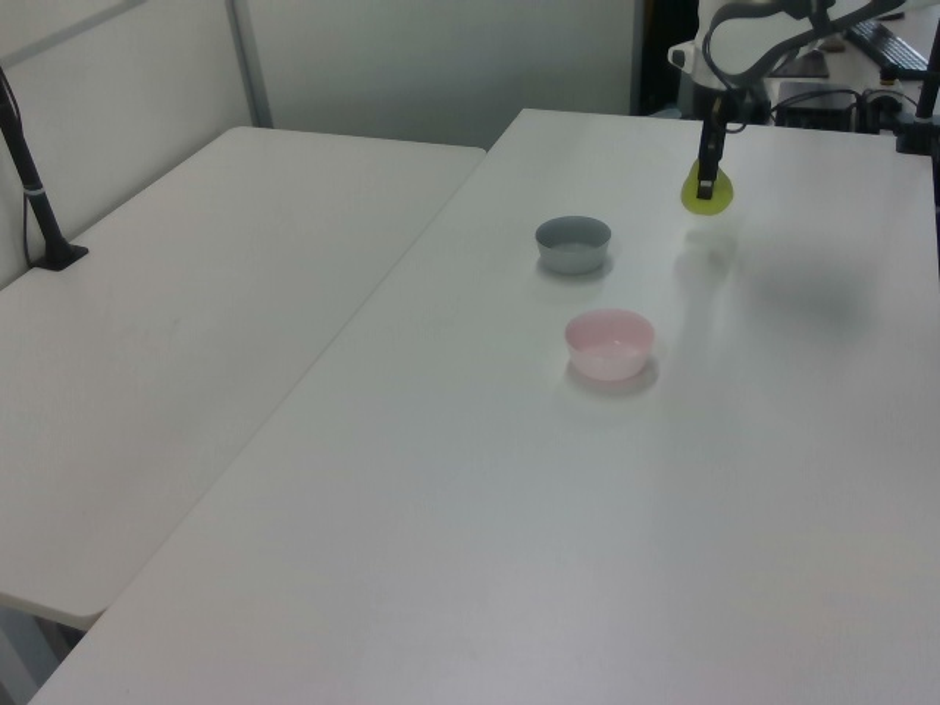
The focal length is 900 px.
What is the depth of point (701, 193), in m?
1.35
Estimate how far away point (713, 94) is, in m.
1.26
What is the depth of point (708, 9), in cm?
119.1
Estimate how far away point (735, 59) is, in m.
1.10
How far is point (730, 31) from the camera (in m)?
1.09
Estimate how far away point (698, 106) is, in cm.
128.6
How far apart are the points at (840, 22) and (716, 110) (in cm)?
27.6
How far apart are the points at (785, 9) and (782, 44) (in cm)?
4.0
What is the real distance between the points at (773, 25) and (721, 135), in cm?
26.9
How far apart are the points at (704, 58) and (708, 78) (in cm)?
2.9
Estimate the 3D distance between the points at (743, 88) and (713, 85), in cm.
6.0
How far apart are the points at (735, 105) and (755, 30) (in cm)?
20.8
